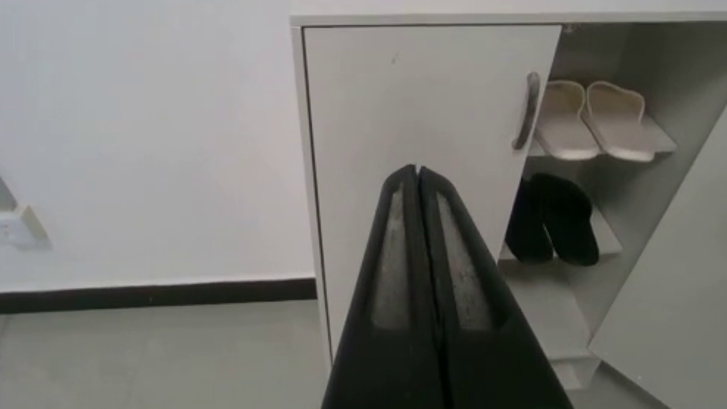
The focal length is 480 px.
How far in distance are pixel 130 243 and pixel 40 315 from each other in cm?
33.7

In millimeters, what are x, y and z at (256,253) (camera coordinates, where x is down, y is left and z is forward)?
(108, 235, 1073)

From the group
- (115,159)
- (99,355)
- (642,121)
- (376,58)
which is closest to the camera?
(376,58)

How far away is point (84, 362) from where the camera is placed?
1.07 m

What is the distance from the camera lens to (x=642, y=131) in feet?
2.20

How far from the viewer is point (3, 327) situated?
112.8cm

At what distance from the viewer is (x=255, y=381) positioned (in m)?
1.04

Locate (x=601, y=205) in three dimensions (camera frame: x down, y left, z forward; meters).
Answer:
(0.001, -0.440, 0.881)

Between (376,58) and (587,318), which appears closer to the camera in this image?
(376,58)

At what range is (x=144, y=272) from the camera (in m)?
1.10

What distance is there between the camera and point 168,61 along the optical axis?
2.532ft

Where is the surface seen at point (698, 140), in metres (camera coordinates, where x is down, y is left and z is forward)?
(-0.085, -0.445, 0.626)

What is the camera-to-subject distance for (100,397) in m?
1.02

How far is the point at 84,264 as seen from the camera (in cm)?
106.7

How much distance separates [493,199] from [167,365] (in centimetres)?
82.7

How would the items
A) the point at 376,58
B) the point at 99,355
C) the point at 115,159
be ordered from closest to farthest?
the point at 376,58
the point at 115,159
the point at 99,355

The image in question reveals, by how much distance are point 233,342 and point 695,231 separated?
917mm

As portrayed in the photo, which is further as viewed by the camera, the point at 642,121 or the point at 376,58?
the point at 642,121

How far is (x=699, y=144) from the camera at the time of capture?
2.043 feet

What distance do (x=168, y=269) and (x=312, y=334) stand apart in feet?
1.16

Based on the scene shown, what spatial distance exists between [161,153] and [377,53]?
571 millimetres

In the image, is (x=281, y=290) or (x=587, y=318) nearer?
(x=587, y=318)

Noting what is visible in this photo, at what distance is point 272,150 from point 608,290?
0.66 metres
